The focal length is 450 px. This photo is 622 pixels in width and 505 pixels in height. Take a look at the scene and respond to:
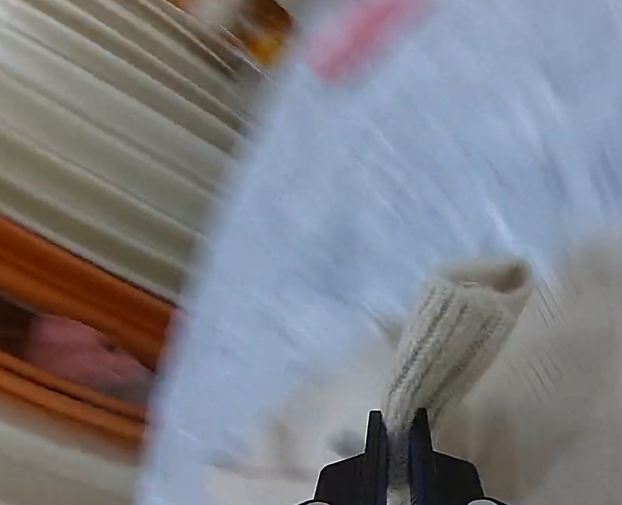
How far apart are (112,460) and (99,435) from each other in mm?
79

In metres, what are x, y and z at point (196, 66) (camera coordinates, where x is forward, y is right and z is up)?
(1.896, -0.550, 0.859)

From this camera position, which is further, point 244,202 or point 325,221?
point 244,202

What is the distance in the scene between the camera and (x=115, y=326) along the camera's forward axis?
1.29m

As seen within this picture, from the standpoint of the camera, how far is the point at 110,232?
1.34 m

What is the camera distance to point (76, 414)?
1.02 m

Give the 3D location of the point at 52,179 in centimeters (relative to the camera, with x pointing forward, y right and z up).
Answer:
(126.2, -84.2, 25.7)

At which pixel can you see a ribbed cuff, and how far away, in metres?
(452, 336), 0.123 metres

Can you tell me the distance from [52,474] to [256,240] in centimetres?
91.0

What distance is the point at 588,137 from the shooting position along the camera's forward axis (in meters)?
0.26

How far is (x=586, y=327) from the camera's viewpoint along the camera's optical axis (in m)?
0.20

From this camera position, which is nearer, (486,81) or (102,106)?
(486,81)

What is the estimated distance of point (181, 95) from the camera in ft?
5.71

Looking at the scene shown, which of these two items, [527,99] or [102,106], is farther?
[102,106]

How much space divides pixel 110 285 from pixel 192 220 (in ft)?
1.32

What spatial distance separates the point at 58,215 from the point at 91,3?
1071mm

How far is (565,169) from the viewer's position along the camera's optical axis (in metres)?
0.27

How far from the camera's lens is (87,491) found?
0.99m
